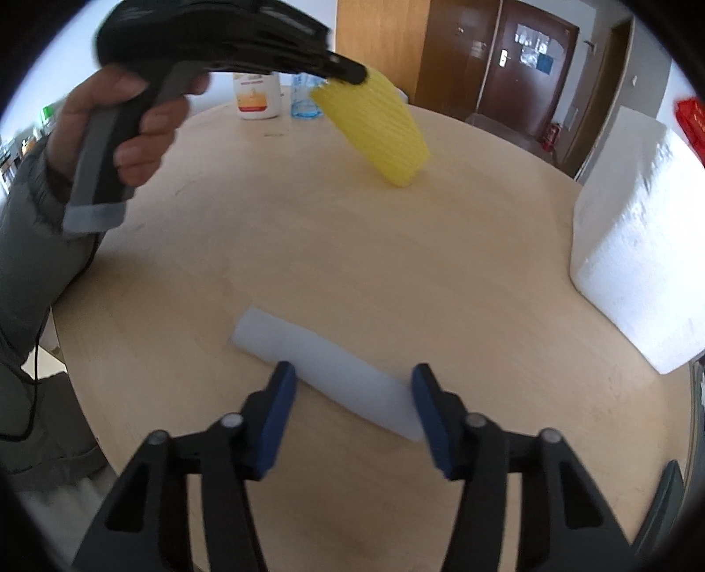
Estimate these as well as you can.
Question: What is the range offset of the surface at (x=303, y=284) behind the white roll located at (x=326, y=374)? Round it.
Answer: 4 cm

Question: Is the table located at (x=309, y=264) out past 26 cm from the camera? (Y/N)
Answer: N

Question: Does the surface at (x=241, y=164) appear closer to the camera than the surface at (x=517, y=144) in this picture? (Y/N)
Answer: Y

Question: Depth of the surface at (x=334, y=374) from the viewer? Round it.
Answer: 12 cm

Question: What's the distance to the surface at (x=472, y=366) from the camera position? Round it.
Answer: 13 cm

